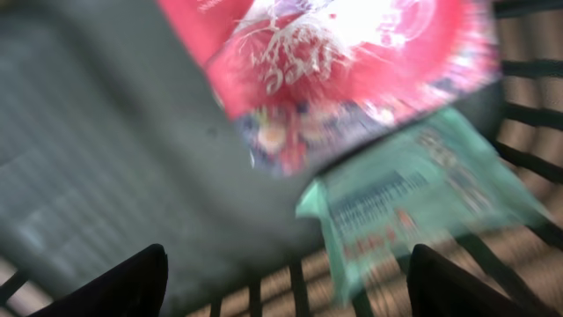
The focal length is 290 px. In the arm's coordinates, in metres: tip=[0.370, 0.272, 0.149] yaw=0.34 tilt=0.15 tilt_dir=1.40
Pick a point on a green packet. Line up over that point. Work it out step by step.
Green packet: pixel (428, 185)
Spot straight below the gripper: (269, 153)
Gap right in the image ≈ 0.095 m
Gap up in the image ≈ -0.007 m
Image right, in the arm's axes = (cos(yaw), sin(yaw)) = (cos(0.34), sin(0.34)) = (0.943, 0.333)
Image up, in the arm's axes = (-sin(yaw), cos(yaw)) = (-0.333, 0.943)
Move = gap right * image right + gap up * image up = 0.095 * (0.943, 0.333) + (-0.007) * (-0.333, 0.943) = (0.092, 0.025) m
Target = tip + move = (0.370, 0.272) + (0.092, 0.025) = (0.462, 0.297) m
Distance to move = sqrt(0.092^2 + 0.025^2) = 0.095 m
Lined up already (within 0.02 m)? 0.095 >= 0.02, so no
